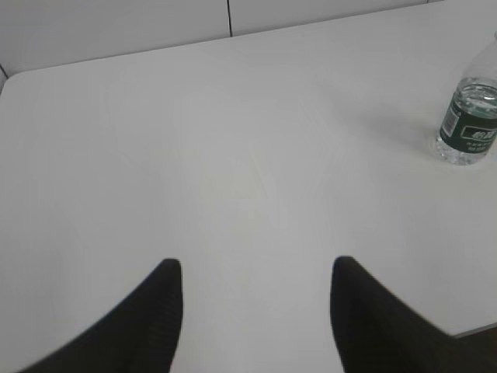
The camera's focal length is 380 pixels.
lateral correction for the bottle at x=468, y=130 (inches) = right by 9
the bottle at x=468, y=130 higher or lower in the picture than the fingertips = higher
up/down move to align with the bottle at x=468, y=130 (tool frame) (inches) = down by 1
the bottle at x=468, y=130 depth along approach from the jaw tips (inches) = 12
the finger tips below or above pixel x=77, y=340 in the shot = above
